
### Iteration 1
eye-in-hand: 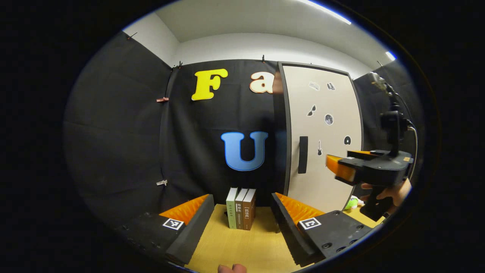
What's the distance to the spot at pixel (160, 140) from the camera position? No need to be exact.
73 cm
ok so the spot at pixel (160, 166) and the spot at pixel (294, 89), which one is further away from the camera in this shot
the spot at pixel (160, 166)
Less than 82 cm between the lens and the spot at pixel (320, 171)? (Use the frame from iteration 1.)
yes
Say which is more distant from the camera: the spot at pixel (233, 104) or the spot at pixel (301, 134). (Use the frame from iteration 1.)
the spot at pixel (233, 104)

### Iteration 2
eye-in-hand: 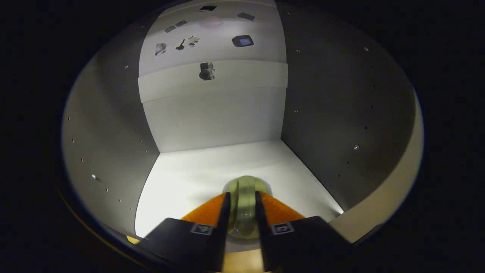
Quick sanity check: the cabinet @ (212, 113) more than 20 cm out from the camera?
yes
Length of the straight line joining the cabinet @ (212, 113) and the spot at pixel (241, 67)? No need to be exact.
14 cm
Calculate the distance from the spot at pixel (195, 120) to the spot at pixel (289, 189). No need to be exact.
26 cm
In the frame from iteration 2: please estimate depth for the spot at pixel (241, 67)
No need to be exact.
23 cm

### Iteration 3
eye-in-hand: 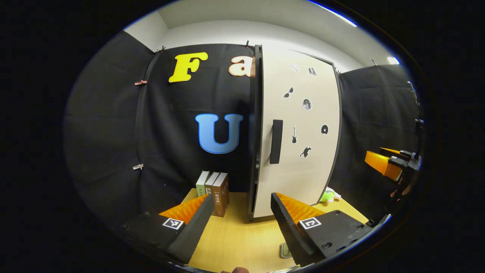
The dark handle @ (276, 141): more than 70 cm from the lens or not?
no
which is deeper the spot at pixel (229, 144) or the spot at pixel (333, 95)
the spot at pixel (229, 144)
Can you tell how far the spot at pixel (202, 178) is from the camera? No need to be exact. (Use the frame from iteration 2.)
22 cm
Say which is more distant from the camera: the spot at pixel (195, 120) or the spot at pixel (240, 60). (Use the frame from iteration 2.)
the spot at pixel (195, 120)
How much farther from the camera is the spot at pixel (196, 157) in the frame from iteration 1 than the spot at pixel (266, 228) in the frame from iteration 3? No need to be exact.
35 cm
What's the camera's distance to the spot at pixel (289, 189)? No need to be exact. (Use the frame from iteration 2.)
19 cm
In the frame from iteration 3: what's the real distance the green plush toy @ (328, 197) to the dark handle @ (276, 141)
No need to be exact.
66 cm
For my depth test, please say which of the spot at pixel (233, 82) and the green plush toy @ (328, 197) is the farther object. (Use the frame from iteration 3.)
the spot at pixel (233, 82)
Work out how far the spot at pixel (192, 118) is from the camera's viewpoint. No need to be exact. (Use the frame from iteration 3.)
77 cm
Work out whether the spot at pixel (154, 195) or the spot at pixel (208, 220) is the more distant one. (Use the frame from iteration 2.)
the spot at pixel (154, 195)
